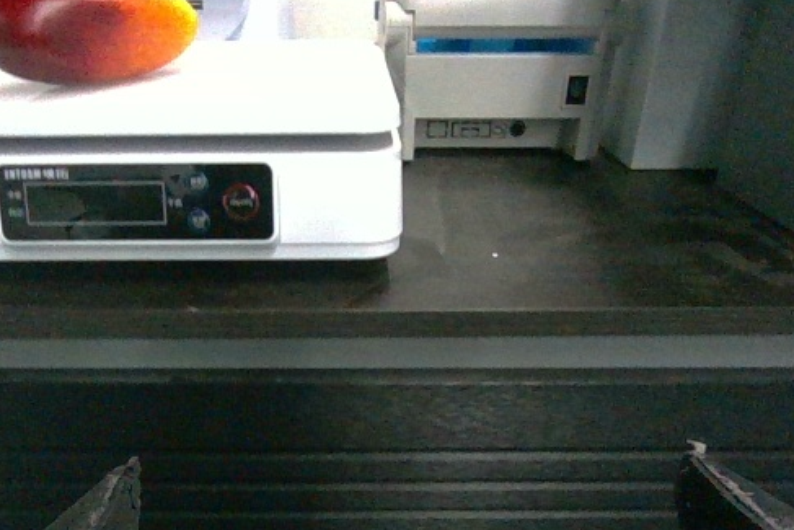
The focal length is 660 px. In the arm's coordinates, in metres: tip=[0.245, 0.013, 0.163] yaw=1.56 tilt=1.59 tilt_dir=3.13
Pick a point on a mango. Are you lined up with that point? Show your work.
Mango: pixel (85, 26)
Going straight down, the gripper lands: below the image
Gap right in the image: about -0.145 m
Gap up in the image: about 0.291 m
Image right, in the arm's axes = (cos(yaw), sin(yaw)) = (cos(1.56), sin(1.56)) = (0.011, 1.000)
Image up, in the arm's axes = (-sin(yaw), cos(yaw)) = (-1.000, 0.011)
Move = gap right * image right + gap up * image up = -0.145 * (0.011, 1.000) + 0.291 * (-1.000, 0.011) = (-0.293, -0.142) m
New position = tip + move = (0.245, 0.013) + (-0.293, -0.142) = (-0.048, -0.129) m
Distance to move = sqrt((-0.293)^2 + (-0.142)^2) = 0.326 m
Lined up (within 0.02 m)? 0.326 >= 0.02, so no
